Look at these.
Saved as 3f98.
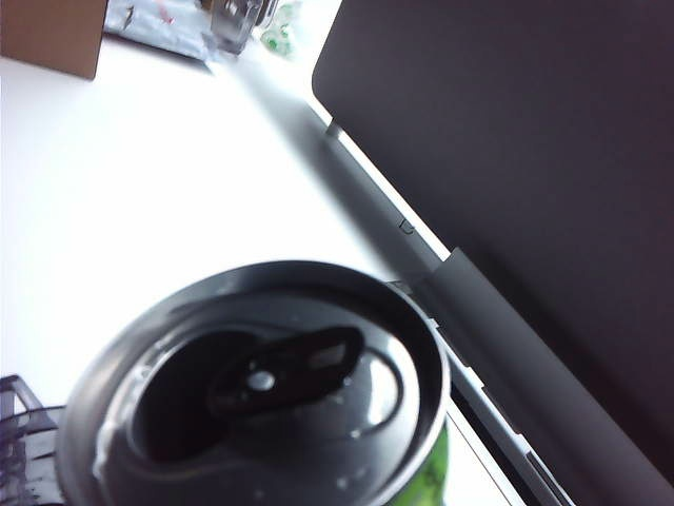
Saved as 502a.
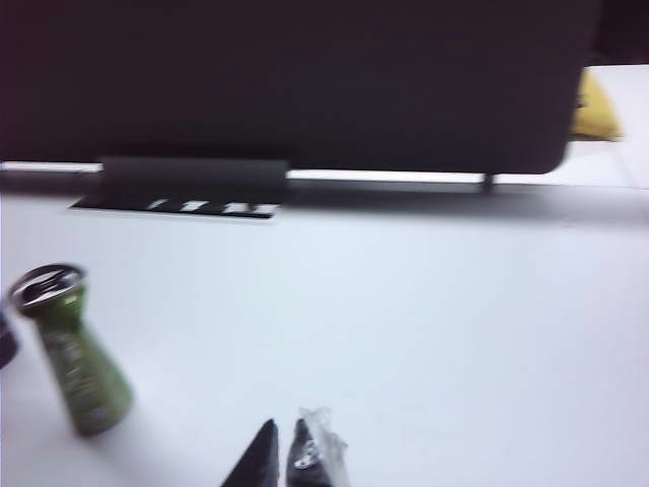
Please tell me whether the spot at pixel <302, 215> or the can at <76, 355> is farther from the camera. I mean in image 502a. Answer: The spot at pixel <302, 215> is further.
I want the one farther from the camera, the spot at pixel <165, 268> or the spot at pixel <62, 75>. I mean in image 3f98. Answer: It's the spot at pixel <62, 75>.
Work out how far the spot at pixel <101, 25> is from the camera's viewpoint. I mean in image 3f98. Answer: The spot at pixel <101, 25> sits about 0.510 metres away.
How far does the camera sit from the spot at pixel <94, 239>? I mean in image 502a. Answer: 0.690 metres, roughly.
